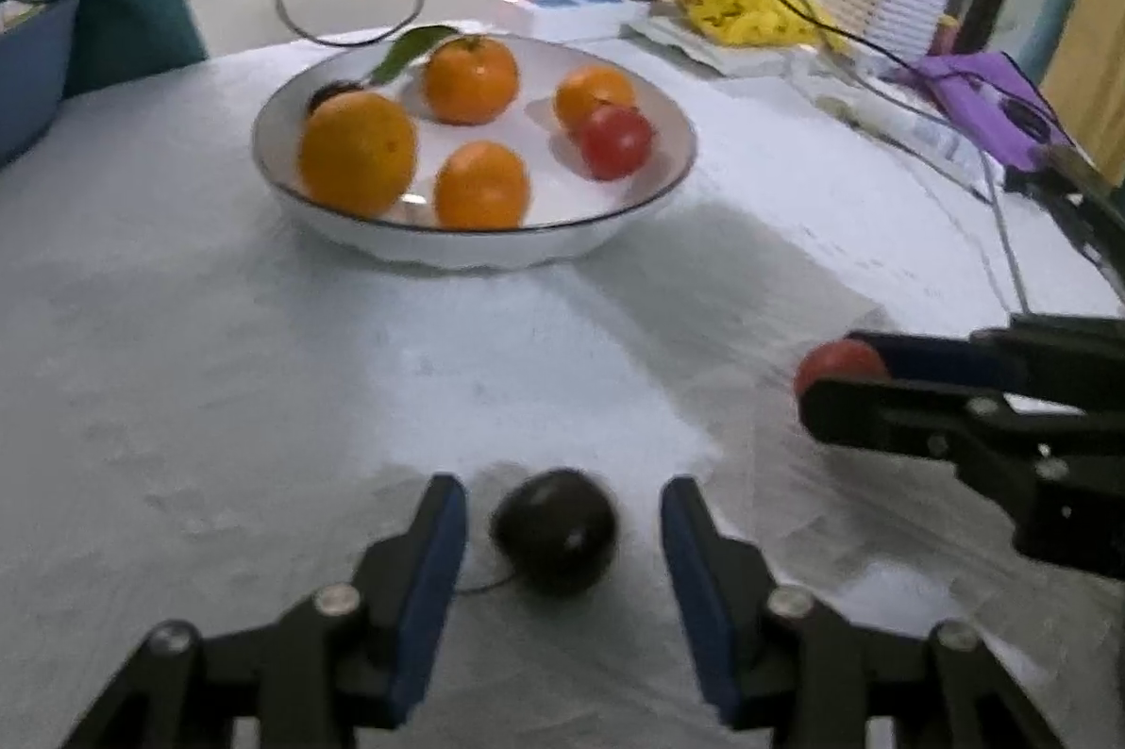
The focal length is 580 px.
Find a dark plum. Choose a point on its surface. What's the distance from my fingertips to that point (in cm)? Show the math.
Where the fingertips would meet: at (557, 497), depth ≈ 13.1 cm
Dark plum: at (554, 530), depth ≈ 11.3 cm
Forward = object depth − fingertip depth = 11.3 − 13.1 = -1.8 cm
Right of the fingertips ≈ -0.1 cm
Down from the fingertips ≈ 0.2 cm
Distance = √(forward² + right² + down²) = √((-1.8)² + (-0.1)² + 0.2²) = 1.8 cm
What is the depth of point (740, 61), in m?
0.337
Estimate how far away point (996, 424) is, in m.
0.094
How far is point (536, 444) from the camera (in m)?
0.149
